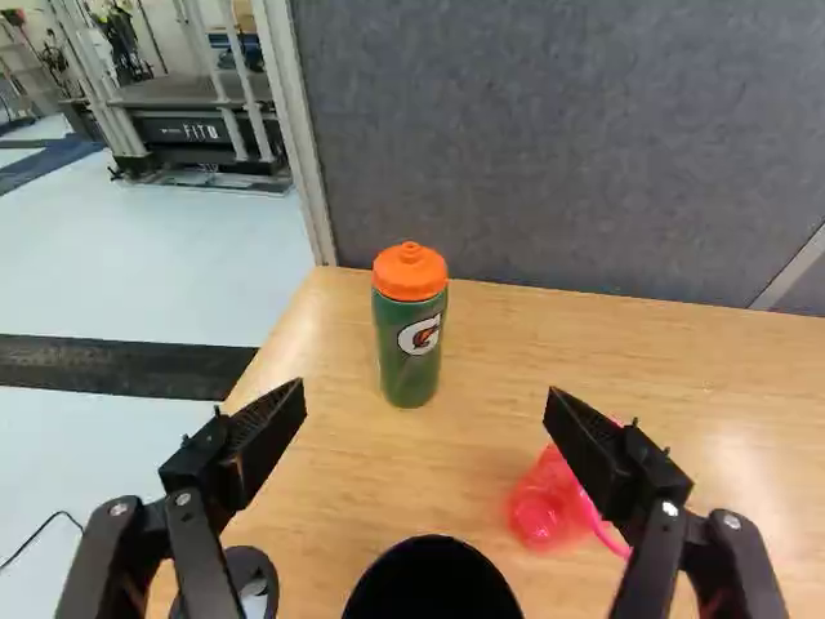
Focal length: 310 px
left or right: which way does the black floor strip go to reach the ribbed orange bottle cap located at (407, 271)?
Right
Taking the black floor strip as the starting point, is the ribbed orange bottle cap located at (407, 271) up or down in the frame?
Up
With fingers that open to 10 cm, is the ribbed orange bottle cap located at (407, 271) too wide for the gripper to close around it?
No
To reach the black floor strip, which is stationary, would the ribbed orange bottle cap located at (407, 271) move closer to the camera or farther from the camera?
Farther
